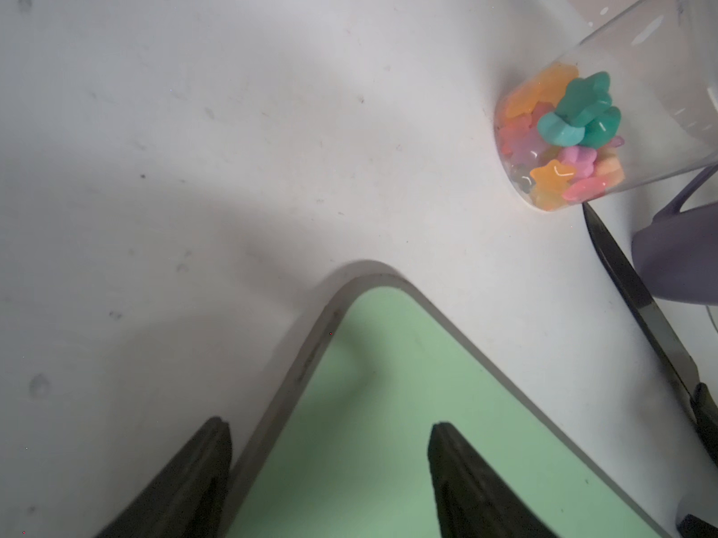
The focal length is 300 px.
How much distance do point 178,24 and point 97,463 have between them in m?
0.131

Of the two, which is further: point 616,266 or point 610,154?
point 616,266

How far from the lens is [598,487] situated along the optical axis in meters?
0.183

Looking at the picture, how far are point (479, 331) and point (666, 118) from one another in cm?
12.3

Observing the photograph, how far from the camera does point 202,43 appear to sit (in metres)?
0.104

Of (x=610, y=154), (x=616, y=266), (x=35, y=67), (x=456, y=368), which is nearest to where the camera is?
(x=35, y=67)

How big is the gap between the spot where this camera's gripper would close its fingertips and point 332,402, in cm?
0.9

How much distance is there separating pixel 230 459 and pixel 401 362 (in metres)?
0.066

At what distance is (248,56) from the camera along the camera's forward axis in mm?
113

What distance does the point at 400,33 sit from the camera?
161mm

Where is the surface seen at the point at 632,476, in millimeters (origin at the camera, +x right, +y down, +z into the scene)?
(169, 122, 206)

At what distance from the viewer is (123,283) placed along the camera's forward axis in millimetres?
82

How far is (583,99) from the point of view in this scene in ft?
0.542

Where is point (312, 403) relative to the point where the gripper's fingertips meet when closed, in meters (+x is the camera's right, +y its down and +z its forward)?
(-0.007, -0.009, 0.000)

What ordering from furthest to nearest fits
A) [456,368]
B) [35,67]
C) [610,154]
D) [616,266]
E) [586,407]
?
1. [616,266]
2. [586,407]
3. [610,154]
4. [456,368]
5. [35,67]

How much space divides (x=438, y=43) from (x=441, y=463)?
196 mm

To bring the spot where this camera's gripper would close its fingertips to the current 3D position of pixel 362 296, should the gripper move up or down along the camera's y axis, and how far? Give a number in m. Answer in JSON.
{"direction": "up", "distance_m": 0.040}

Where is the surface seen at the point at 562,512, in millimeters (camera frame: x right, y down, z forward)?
(101, 114, 162)

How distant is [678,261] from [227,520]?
328mm

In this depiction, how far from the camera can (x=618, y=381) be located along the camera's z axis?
0.217m

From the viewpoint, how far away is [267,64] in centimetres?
11.7

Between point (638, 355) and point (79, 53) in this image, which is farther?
point (638, 355)

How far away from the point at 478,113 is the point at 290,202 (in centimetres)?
13.8

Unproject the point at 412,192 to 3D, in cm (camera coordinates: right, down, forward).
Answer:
(2.5, -3.5, 14.8)

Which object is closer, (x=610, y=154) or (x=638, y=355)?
(x=610, y=154)

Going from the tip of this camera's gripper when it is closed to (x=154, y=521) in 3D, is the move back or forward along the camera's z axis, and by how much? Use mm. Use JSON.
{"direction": "back", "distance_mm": 40}

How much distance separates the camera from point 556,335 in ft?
0.622
